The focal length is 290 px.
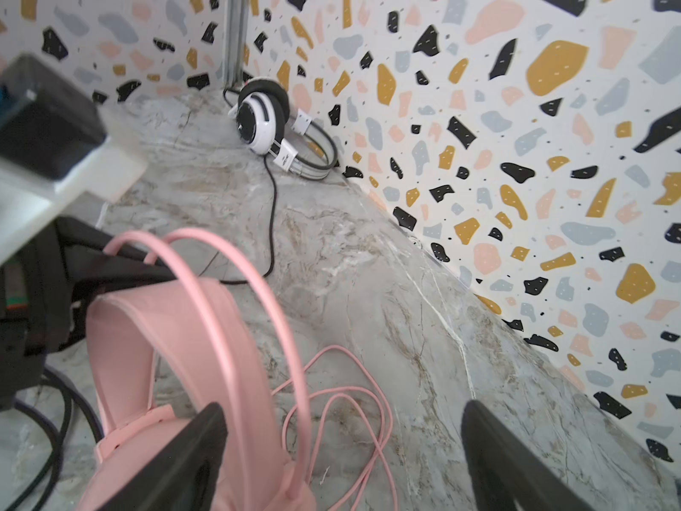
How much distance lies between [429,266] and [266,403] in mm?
466

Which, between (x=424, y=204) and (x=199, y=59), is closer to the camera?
(x=424, y=204)

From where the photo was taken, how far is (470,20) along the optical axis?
0.41 meters

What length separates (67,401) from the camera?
10.54 inches

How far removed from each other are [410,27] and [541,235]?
386 millimetres

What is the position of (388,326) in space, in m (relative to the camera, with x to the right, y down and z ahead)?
(0.075, 0.103, 0.447)

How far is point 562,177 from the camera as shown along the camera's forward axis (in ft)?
1.40

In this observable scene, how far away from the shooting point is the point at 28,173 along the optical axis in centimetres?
11.1

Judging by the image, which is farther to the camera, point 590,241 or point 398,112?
point 398,112

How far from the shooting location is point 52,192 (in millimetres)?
119

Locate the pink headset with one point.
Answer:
(173, 354)

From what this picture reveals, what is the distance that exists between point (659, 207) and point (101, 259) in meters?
0.61

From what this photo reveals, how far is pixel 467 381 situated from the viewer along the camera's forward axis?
1.450 ft

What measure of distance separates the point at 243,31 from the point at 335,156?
13.69 inches

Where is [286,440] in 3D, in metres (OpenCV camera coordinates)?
(-0.058, 0.188, 0.315)

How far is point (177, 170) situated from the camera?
47.1cm

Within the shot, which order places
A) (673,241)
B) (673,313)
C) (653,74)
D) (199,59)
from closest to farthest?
(653,74) → (673,241) → (673,313) → (199,59)

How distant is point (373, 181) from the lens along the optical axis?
0.62 meters
